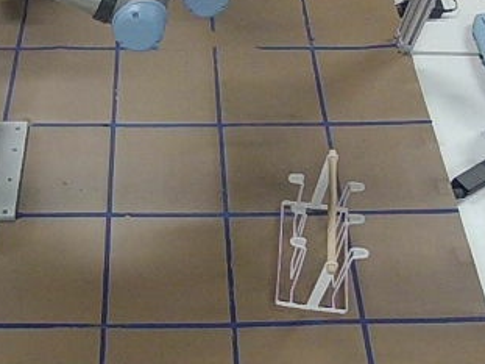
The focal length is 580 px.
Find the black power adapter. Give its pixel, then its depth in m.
(482, 174), 1.293 m
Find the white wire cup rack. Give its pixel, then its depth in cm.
(312, 233), 115.2 cm
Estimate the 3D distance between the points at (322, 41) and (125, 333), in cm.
89.1
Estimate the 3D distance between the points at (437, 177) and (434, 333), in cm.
36.0
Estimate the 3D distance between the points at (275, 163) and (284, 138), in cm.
7.4
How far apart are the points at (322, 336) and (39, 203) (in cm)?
61.8
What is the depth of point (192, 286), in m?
1.10
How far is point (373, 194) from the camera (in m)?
1.20
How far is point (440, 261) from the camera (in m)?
1.12
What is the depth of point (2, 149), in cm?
124.3
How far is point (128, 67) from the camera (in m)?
1.39
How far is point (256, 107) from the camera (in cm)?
132.0
